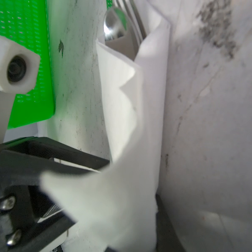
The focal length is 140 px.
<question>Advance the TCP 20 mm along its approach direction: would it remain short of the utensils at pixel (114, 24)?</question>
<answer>Yes.</answer>
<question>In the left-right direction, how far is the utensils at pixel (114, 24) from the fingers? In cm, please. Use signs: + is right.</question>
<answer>-1.6</answer>
